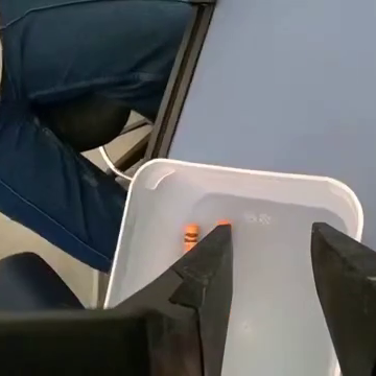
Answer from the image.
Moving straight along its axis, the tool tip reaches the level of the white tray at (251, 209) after 0.117 meters.
